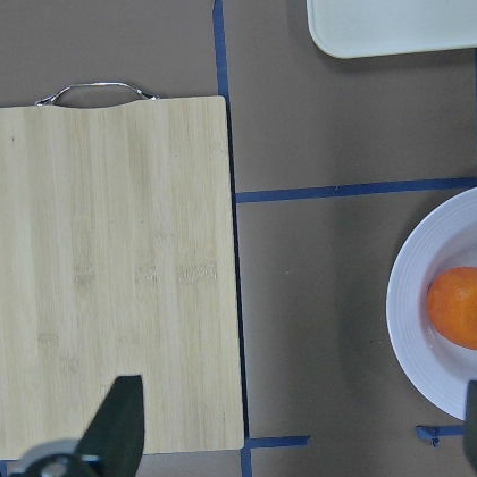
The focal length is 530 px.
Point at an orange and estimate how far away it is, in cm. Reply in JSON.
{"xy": [474, 306], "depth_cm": 43.6}
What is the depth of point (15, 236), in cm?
50.1
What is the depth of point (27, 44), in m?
0.501
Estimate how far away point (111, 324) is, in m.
0.503
